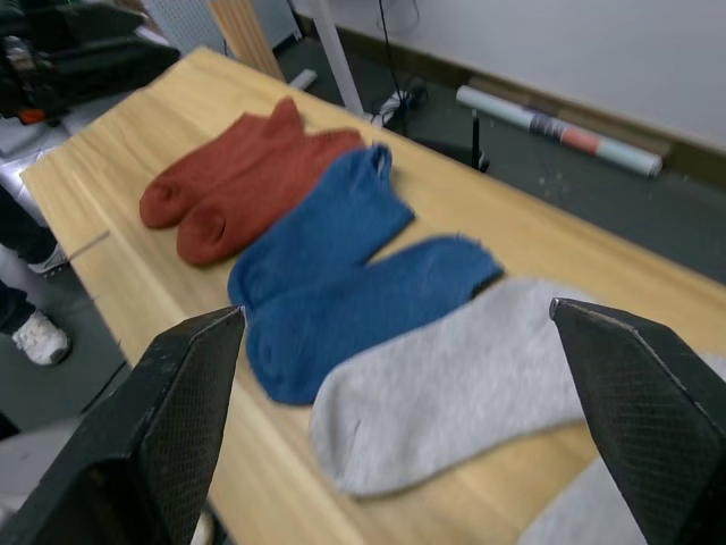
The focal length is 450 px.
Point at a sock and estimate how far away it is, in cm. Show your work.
Position in the image: (311, 328)
Opposite edges: (255, 375), (464, 238)
Apparent size = √((464 − 255)² + (375 − 238)²) = 250 px
True size ≈ 16.8 cm
Distance from the camera = focal length × true size ÷ apparent size = 450 × 16.8 ÷ 250 = 30.2 cm
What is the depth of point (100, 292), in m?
0.392
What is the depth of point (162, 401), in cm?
6.3
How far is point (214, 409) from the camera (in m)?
0.083
